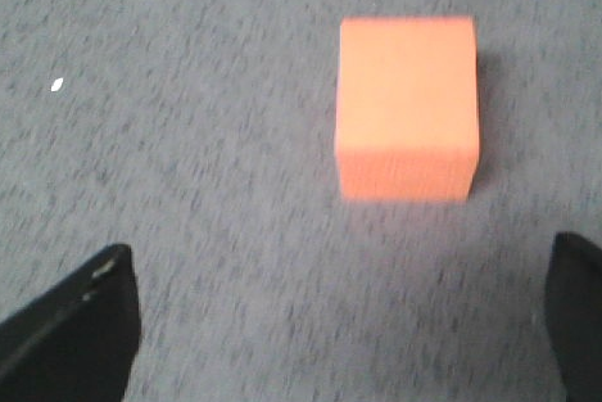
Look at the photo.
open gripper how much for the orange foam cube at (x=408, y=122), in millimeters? Something like 59 millimeters.
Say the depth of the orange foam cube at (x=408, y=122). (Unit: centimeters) It's about 26.2 centimeters away.
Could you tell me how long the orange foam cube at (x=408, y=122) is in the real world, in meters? Estimated 0.087 meters.
